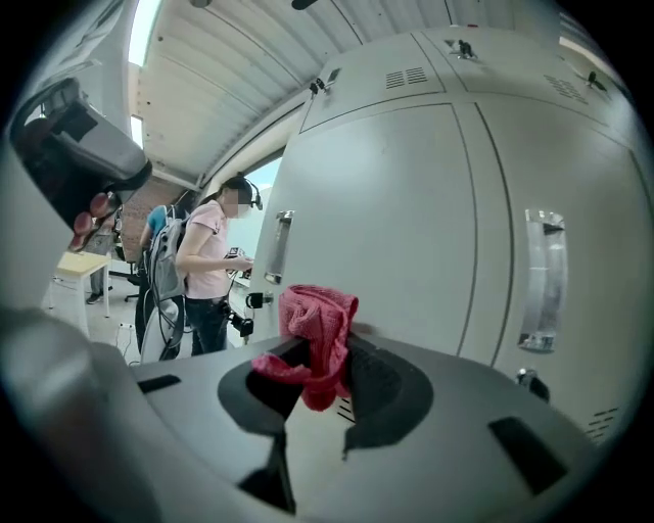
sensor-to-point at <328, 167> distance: 188 mm
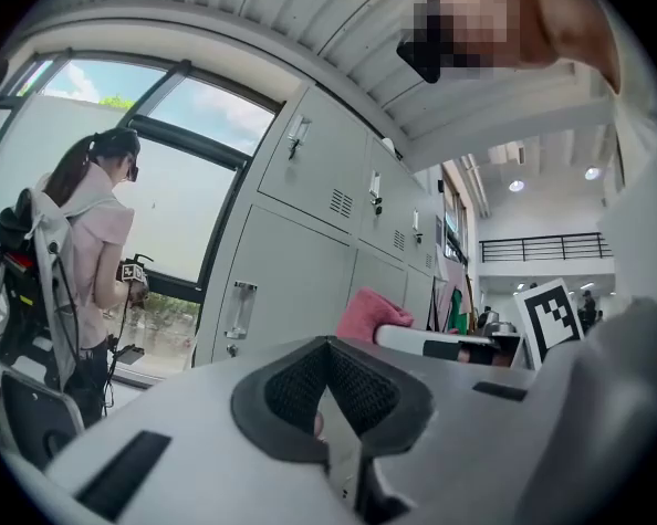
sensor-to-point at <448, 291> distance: 1408 mm
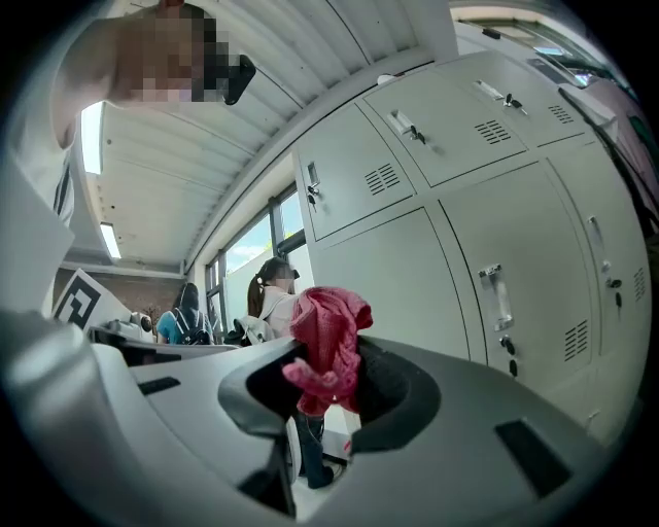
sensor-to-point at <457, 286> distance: 219 mm
